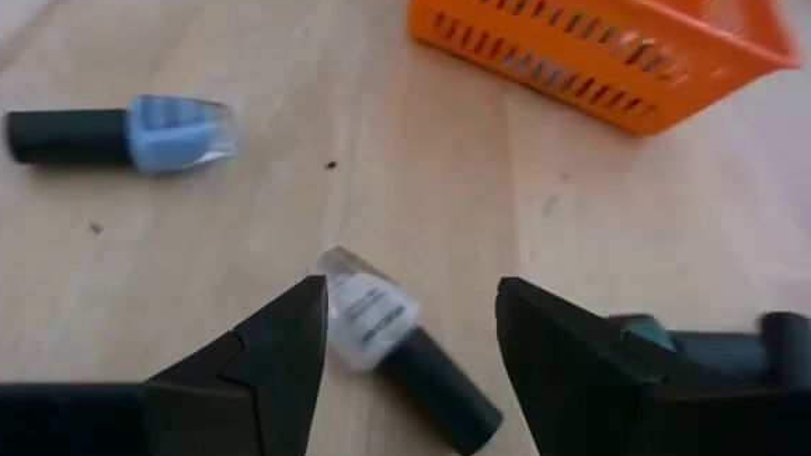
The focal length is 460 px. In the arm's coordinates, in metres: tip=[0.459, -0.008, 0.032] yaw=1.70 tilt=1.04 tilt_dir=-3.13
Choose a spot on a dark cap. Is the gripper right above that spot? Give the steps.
Dark cap: at (124, 136)
Spot straight below the gripper: (400, 308)
Error right in the image: about -0.082 m
Error up in the image: about 0.048 m
Image right, in the arm's axes = (cos(yaw), sin(yaw)) = (cos(1.70), sin(1.70)) = (-0.129, 0.992)
Image up, in the arm's axes = (-sin(yaw), cos(yaw)) = (-0.992, -0.129)
Move = error right * image right + error up * image up = -0.082 * (-0.129, 0.992) + 0.048 * (-0.992, -0.129) = (-0.037, -0.088) m
Goal = tip + move = (0.459, -0.008) + (-0.037, -0.088) = (0.422, -0.096) m
Length of the move = sqrt((-0.037)^2 + (-0.088)^2) = 0.095 m
Lined up (within 0.02 m)? 0.095 >= 0.02, so no
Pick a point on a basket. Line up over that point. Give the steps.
Basket: at (602, 30)
Spot straight below the gripper: (400, 308)
Error right in the image: about 0.078 m
Error up in the image: about 0.111 m
Image right, in the arm's axes = (cos(yaw), sin(yaw)) = (cos(1.70), sin(1.70)) = (-0.129, 0.992)
Image up, in the arm's axes = (-sin(yaw), cos(yaw)) = (-0.992, -0.129)
Move = error right * image right + error up * image up = 0.078 * (-0.129, 0.992) + 0.111 * (-0.992, -0.129) = (-0.120, 0.063) m
Goal = tip + move = (0.459, -0.008) + (-0.120, 0.063) = (0.339, 0.055) m
Length of the move = sqrt((-0.120)^2 + 0.063^2) = 0.136 m
Lined up already (within 0.02 m)? 0.136 >= 0.02, so no
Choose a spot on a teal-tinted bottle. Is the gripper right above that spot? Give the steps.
Teal-tinted bottle: at (699, 341)
Spot straight below the gripper: (400, 308)
Error right in the image: about 0.096 m
Error up in the image: about 0.003 m
Image right, in the arm's axes = (cos(yaw), sin(yaw)) = (cos(1.70), sin(1.70)) = (-0.129, 0.992)
Image up, in the arm's axes = (-sin(yaw), cos(yaw)) = (-0.992, -0.129)
Move = error right * image right + error up * image up = 0.096 * (-0.129, 0.992) + 0.003 * (-0.992, -0.129) = (-0.015, 0.095) m
Goal = tip + move = (0.459, -0.008) + (-0.015, 0.095) = (0.444, 0.087) m
Length of the move = sqrt((-0.015)^2 + 0.095^2) = 0.096 m
Lined up (within 0.02 m)? 0.096 >= 0.02, so no
